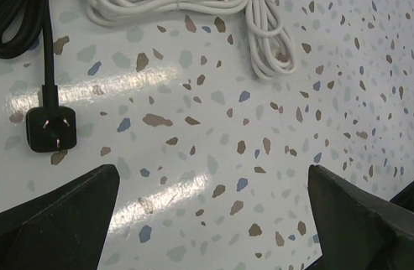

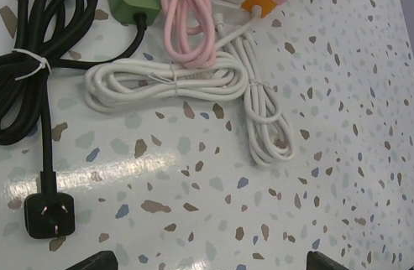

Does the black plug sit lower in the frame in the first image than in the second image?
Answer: No.
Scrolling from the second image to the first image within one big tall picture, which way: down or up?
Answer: Down.
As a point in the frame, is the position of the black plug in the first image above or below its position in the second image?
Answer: Above.
